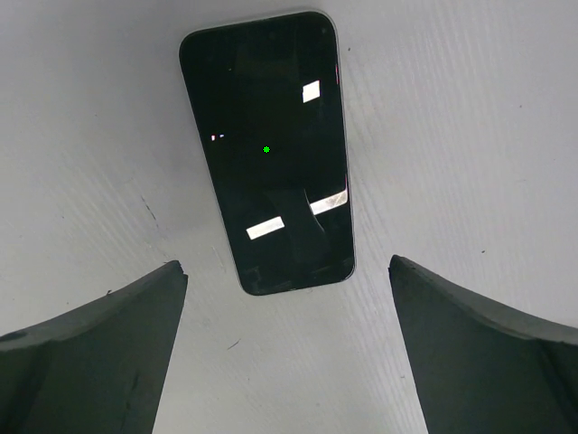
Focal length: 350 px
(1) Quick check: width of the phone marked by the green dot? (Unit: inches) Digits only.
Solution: 2.8
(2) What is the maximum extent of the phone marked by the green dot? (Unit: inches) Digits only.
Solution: 5.7
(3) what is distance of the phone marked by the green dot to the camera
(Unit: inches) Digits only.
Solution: 7.0
